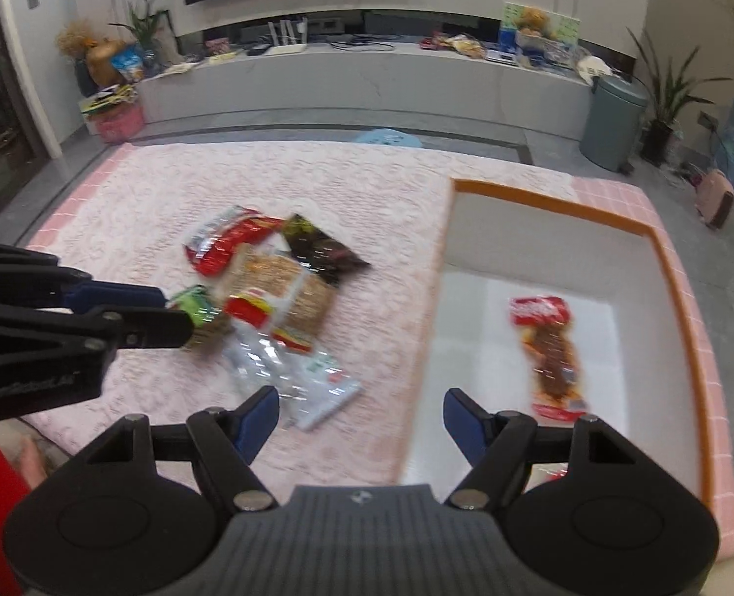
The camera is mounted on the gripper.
What distance separates the red meat snack packet at (550, 352) from the camera? In centimetres, please. Return JSON.
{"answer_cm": 32.1}

Along the viewing direction, how far away is the long low counter at (368, 89)? In centimetres, please. Return JSON.
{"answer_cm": 155.0}

Can you estimate how far the dark packet at (322, 253) is from the red meat snack packet at (550, 352)? In centimetres, please. Return JSON.
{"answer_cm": 25.4}

What distance is the peanut bag at (282, 298) from the camera at? In centimetres, please. Return JSON.
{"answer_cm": 31.1}

how far is it the green packet at (196, 305) to the long low counter at (368, 89)
In centimetres, please. Return JSON.
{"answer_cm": 158.4}

Measure the straight-line distance from the peanut bag at (282, 298) to point (381, 192). In centimetres, please. Return JSON.
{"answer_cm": 25.7}

Which of these two is further from the camera: the green packet at (196, 305), the dark packet at (322, 253)? Return JSON.
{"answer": "dark packet"}

